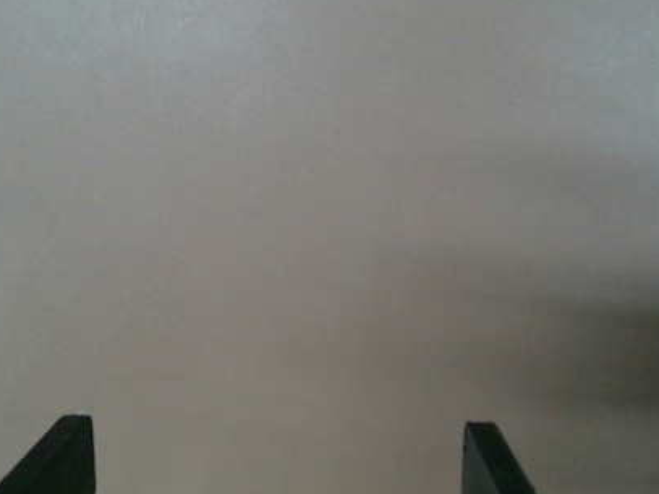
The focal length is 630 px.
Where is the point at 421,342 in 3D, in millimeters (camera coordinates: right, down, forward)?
(88, 91, 606)

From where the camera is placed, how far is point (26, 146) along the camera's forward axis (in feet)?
1.88

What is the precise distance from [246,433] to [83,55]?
1.297 ft

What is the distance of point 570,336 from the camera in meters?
0.60

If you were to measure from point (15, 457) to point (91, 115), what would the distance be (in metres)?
0.38

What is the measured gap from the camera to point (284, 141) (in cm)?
56.0

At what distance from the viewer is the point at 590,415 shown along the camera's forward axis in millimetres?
616

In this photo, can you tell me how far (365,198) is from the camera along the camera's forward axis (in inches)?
22.46

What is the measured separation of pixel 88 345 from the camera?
0.63 meters

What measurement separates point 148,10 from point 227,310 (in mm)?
283

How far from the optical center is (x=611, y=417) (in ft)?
2.02

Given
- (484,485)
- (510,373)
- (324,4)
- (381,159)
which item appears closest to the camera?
(484,485)

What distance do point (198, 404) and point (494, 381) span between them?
0.29 meters

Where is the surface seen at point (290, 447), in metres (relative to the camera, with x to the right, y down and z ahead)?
(-0.040, 0.203, 0.644)

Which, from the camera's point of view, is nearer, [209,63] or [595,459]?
[209,63]

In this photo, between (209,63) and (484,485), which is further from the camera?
(209,63)

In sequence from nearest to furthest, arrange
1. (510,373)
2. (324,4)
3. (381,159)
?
(324,4) → (381,159) → (510,373)

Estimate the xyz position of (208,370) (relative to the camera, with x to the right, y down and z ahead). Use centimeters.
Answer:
(-12.1, 12.1, 62.6)

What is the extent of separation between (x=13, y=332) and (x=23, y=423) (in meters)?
0.10

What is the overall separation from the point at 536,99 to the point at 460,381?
0.27 m

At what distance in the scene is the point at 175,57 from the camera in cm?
54.5

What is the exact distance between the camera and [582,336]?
59.5 cm

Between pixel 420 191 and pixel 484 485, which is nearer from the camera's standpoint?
pixel 484 485
